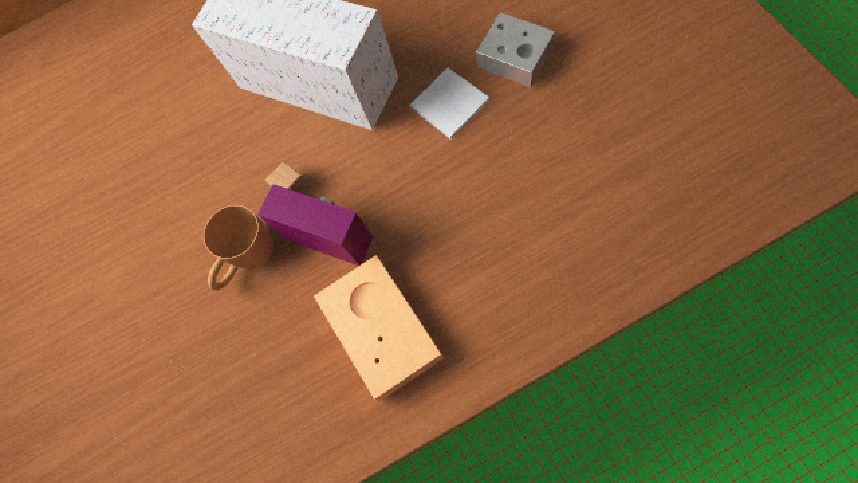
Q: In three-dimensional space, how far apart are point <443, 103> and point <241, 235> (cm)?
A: 34.2 cm
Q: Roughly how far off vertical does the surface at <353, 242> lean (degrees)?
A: 0 degrees
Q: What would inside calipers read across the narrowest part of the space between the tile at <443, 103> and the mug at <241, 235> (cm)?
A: 26.9 cm
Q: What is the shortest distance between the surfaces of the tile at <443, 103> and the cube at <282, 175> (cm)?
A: 18.6 cm
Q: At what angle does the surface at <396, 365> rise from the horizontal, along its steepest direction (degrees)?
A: 0 degrees
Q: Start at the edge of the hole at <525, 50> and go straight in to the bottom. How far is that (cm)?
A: 1.7 cm
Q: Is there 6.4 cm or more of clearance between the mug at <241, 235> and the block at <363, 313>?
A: yes
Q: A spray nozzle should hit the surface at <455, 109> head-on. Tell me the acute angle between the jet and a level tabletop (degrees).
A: 90 degrees
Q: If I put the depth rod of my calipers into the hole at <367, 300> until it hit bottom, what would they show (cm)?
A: 0.7 cm
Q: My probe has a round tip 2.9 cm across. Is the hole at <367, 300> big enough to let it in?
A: yes
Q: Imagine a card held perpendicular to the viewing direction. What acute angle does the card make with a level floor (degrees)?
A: 21 degrees
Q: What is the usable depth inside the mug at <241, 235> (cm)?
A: 5.8 cm
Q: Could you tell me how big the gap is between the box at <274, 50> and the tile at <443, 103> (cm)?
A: 3.8 cm
